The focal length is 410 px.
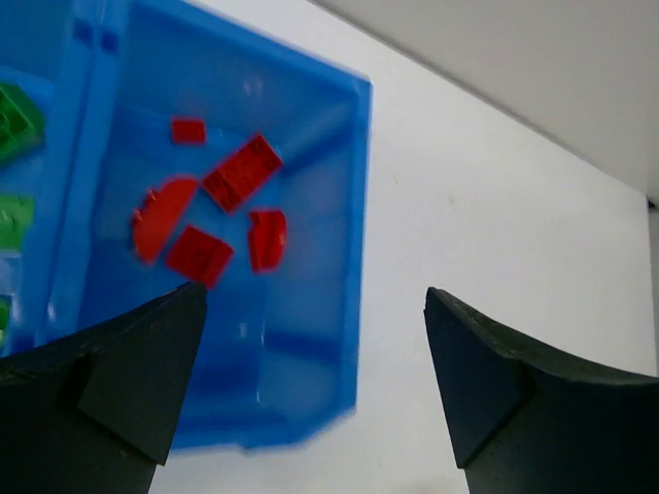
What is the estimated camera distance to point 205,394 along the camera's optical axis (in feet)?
0.94

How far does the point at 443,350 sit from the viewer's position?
0.13m

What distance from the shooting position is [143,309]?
116 mm

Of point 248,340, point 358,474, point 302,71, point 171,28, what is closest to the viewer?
point 171,28

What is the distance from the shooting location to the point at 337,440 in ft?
1.13

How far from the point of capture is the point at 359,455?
0.35 m

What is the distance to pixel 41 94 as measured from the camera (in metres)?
0.25

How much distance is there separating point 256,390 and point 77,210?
19.6 centimetres

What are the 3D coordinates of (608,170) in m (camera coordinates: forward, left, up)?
(0.639, -0.445, 0.129)

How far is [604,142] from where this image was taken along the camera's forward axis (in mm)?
557

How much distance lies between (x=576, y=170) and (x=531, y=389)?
656 millimetres

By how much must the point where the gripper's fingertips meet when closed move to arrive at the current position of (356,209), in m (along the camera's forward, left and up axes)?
(0.100, -0.023, 0.042)

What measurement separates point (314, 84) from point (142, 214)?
0.458ft

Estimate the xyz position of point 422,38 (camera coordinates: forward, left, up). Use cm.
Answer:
(41.3, -9.6, 21.8)

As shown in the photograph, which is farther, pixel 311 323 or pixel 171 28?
pixel 311 323

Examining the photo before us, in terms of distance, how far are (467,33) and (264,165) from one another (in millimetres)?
254

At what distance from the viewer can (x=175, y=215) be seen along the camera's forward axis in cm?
27.2

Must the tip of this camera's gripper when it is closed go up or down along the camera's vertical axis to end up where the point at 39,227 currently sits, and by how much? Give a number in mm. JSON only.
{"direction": "up", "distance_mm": 25}

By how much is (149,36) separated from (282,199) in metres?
0.15

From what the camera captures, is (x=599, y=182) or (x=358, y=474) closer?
(x=358, y=474)

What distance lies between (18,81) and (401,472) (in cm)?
42.4

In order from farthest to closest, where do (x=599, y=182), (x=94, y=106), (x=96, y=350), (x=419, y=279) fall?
(x=599, y=182) → (x=419, y=279) → (x=94, y=106) → (x=96, y=350)

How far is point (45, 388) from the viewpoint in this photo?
0.07m

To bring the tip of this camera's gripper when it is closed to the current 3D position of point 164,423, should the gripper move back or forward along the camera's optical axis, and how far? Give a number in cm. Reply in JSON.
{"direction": "back", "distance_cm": 3.5}

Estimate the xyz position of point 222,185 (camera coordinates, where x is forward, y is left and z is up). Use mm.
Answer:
(298, 79, 48)

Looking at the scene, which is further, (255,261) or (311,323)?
(255,261)

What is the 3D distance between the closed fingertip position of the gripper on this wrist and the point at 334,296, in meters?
0.10
